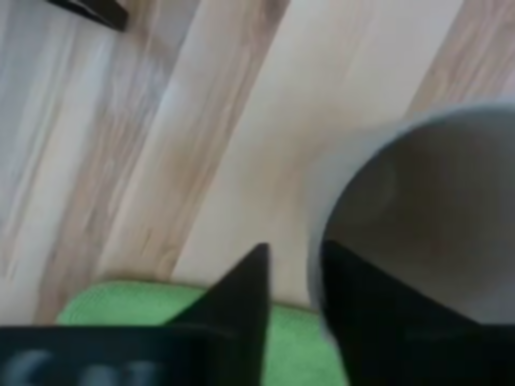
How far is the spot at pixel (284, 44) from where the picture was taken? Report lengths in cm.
19.0 cm.

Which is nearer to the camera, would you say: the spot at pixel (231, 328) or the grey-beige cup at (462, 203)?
The spot at pixel (231, 328).

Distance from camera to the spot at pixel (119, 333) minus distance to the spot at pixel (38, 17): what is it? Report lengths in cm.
-14.5 cm.

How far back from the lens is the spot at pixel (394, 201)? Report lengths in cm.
19.6 cm.

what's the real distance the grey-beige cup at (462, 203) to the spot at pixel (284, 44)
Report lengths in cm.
12.1 cm.

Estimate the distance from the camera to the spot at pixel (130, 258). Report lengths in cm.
21.1 cm.

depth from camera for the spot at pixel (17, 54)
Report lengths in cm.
18.4 cm.

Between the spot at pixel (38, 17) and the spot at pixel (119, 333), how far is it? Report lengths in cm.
20.5 cm.

